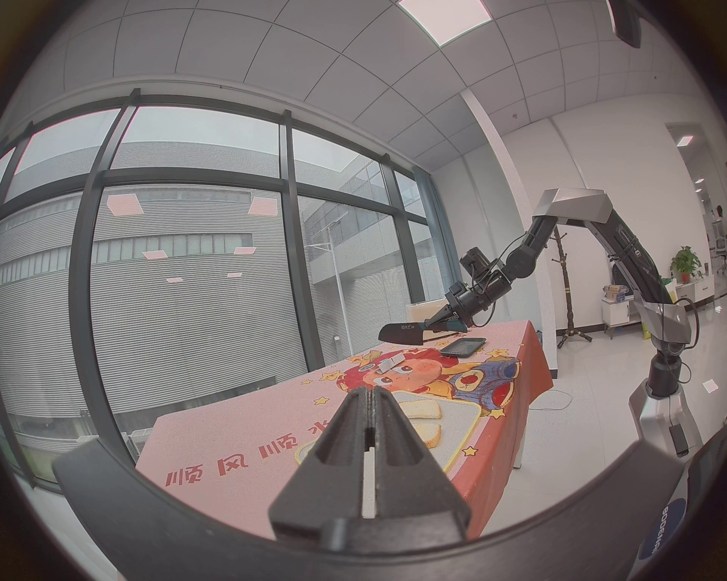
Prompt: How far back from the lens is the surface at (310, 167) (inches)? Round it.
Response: It's roughly 69 inches from the lens.

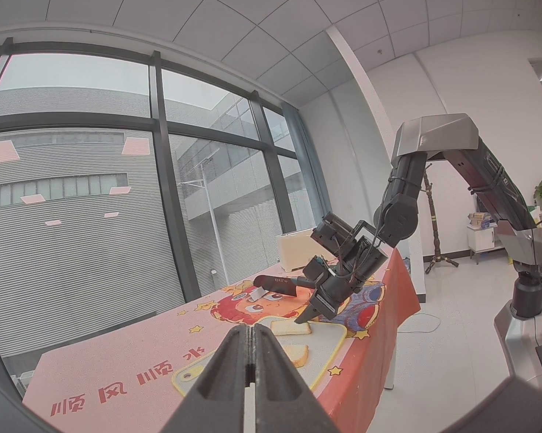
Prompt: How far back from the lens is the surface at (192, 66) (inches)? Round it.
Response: It's roughly 69 inches from the lens.

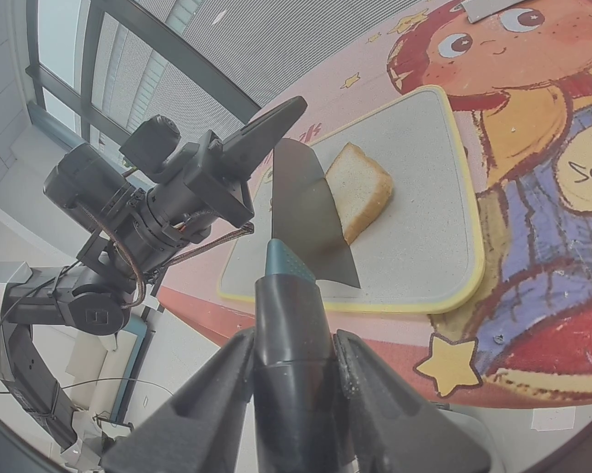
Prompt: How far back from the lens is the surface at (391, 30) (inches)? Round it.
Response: It's roughly 12 inches from the lens.

